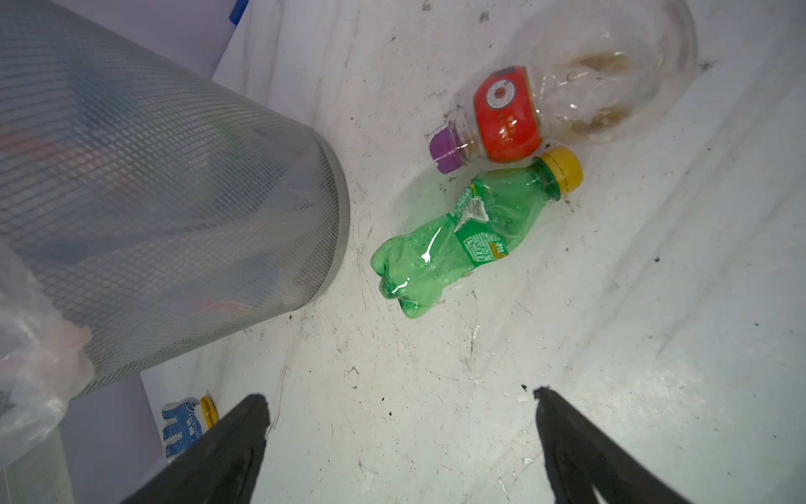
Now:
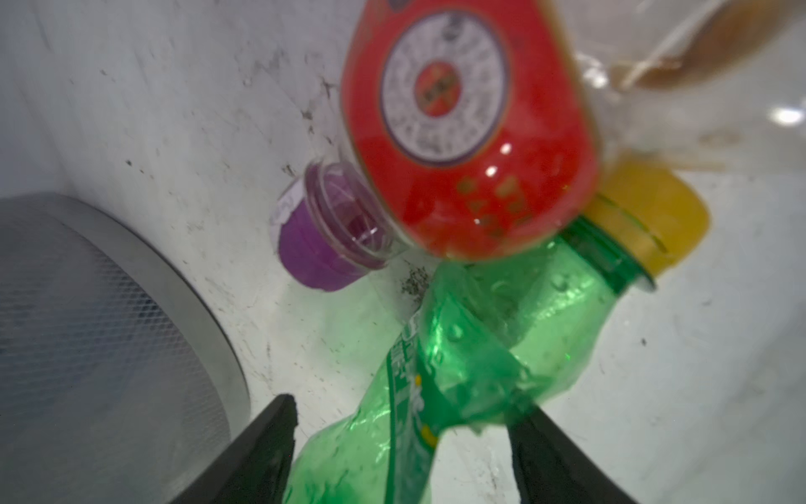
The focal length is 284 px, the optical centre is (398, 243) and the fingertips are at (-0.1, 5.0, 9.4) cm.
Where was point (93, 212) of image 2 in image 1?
[320, 136]
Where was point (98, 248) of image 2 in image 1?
[322, 148]
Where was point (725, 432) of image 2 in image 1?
[602, 312]
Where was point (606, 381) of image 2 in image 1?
[547, 273]
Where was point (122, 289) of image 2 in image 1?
[325, 169]
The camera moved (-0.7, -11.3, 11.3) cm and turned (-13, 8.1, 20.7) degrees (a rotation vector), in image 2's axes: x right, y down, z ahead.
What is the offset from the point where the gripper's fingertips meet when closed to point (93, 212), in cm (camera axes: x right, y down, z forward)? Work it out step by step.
In image 1: (320, 136)
Lens distortion: small
Corrected for the turn = (320, 136) rotated by (13, -8.1, -20.7) degrees = (211, 96)
Disparity in x = 211 − 93 = 118 px
Pixels from centre = 211 − 398 = -187 px
Depth = (focal length × move right − pixels from centre × move ahead) ÷ disparity = (284 × (-0.7) − (-187) × 11.3) ÷ 118 = (-198.8 − (-2113.1)) ÷ 118 = 1914.3 ÷ 118 = 16.2 cm
Right of the camera = (x − centre x) × depth ÷ focal length = (93 − 398) × 16.2 ÷ 284 = -17.4 cm
Down from the camera = (y − centre y) × depth ÷ focal length = (212 − 243) × 16.2 ÷ 284 = -1.8 cm
From the fingertips = (right, down, depth) − fingertips = (-17.4, -1.8, 16.2) − (-0.1, 5.0, 9.4) = (-17.3, -6.8, 6.8) cm
If I closed now, would that point be between the fingertips? no
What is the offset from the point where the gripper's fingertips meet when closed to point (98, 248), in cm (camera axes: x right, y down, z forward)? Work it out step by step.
In image 1: (322, 148)
Lens distortion: small, but non-square pixels can throw off triangulation
Depth by eye ≈ 14.0 cm
Right of the camera = (x − centre x) × depth ÷ focal length = (98 − 398) × 14.0 ÷ 284 = -14.8 cm
Down from the camera = (y − centre y) × depth ÷ focal length = (248 − 243) × 14.0 ÷ 284 = 0.2 cm
From the fingertips = (right, down, depth) − fingertips = (-14.8, 0.2, 14.0) − (-0.1, 5.0, 9.4) = (-14.7, -4.8, 4.6) cm
If I closed now, would that point be between the fingertips? no
